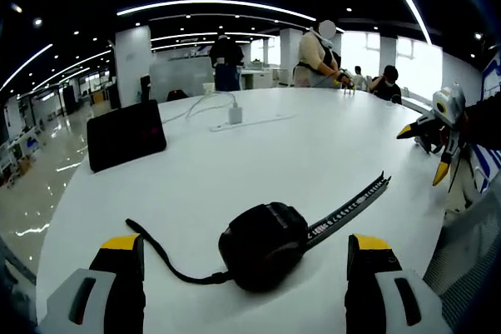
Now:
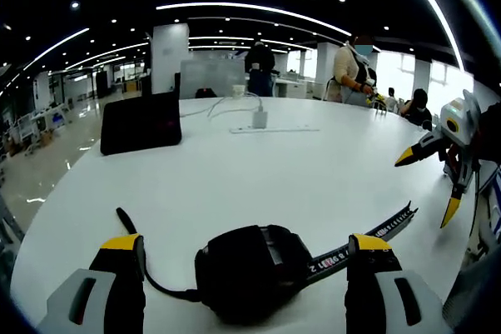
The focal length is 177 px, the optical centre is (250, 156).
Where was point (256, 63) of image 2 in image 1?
[221, 58]
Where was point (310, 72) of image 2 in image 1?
[274, 60]
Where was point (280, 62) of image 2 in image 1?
[245, 54]
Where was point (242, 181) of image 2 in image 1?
[232, 175]
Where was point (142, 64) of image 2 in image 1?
[107, 73]
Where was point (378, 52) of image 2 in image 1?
[341, 33]
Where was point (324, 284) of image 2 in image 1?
[320, 248]
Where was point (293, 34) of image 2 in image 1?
[254, 24]
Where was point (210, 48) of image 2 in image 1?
[173, 47]
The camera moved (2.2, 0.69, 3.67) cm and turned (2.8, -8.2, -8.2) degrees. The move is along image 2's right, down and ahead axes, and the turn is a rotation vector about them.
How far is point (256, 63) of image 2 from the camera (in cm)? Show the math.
Same point in image 1: (221, 58)
Lens distortion: too large to triangulate
Depth by eye ≈ 246.9 cm
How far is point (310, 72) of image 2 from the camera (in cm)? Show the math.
Same point in image 1: (274, 60)
Lens distortion: too large to triangulate
Depth by eye ≈ 543.1 cm
